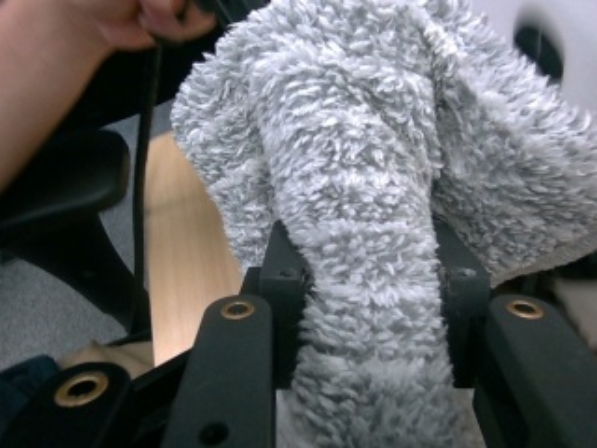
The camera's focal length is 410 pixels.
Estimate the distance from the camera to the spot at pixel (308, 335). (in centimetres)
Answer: Around 8 centimeters
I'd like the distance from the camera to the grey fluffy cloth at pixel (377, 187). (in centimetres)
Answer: Around 8 centimeters
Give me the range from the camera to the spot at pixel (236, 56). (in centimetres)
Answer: Around 9 centimeters
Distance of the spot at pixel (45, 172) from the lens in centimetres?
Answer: Around 34 centimeters
